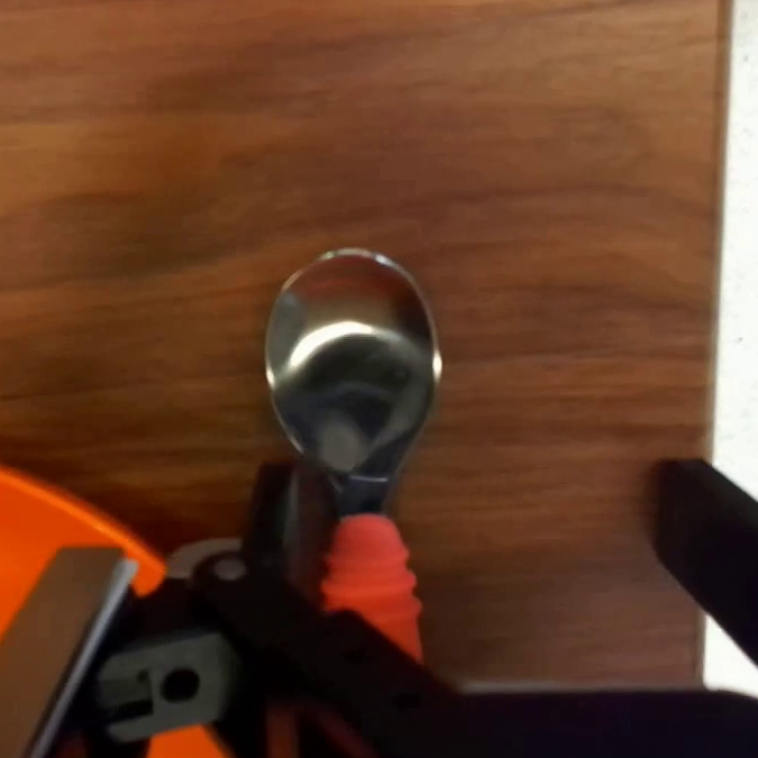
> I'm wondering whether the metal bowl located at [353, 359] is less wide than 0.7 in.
No.
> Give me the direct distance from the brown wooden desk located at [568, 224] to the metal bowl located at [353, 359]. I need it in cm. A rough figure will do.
5 cm.
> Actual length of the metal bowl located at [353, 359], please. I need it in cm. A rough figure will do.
5 cm.
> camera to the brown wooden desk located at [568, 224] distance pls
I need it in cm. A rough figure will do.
15 cm.
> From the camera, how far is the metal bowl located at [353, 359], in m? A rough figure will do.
0.15 m.
